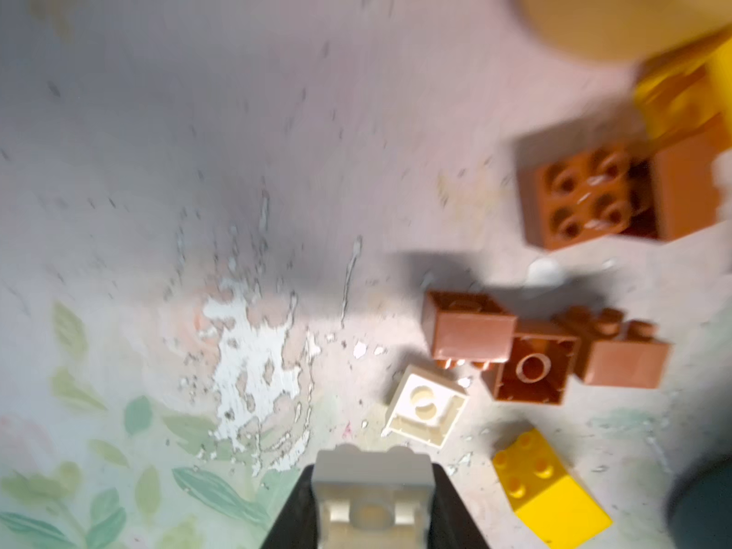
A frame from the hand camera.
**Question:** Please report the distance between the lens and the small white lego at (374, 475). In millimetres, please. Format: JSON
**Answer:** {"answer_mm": 77}

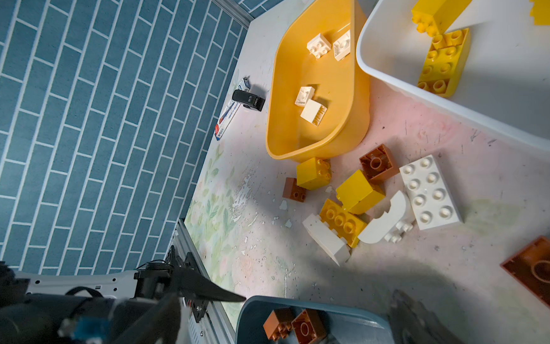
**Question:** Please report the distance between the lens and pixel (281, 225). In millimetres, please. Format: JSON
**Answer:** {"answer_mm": 375}

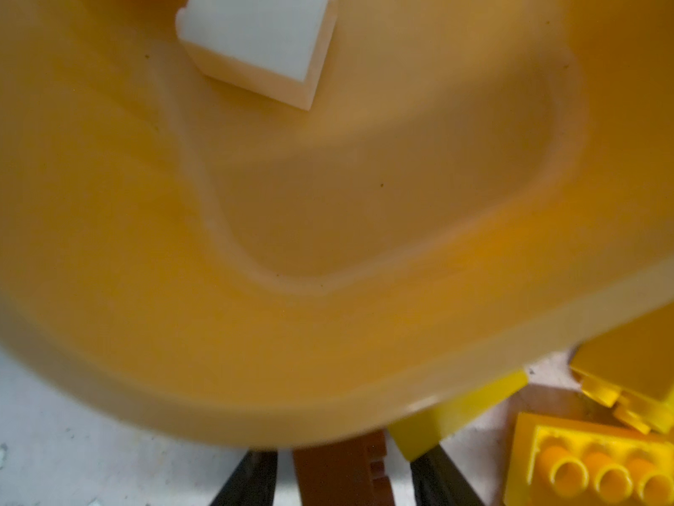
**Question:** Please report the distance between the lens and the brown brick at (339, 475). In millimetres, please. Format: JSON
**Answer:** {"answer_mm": 68}

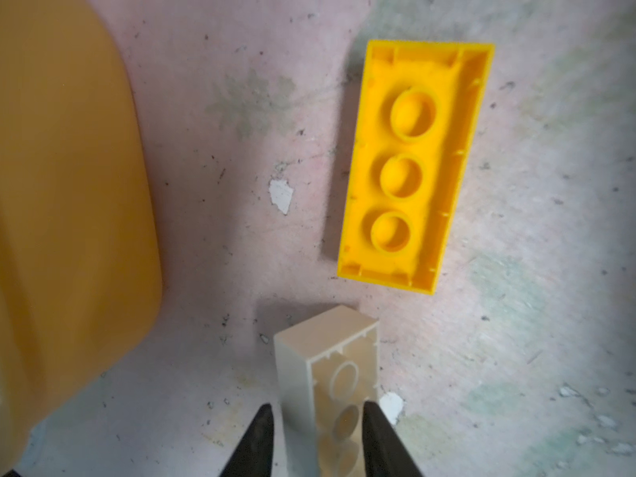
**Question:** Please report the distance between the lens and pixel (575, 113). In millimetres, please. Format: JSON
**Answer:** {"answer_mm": 78}

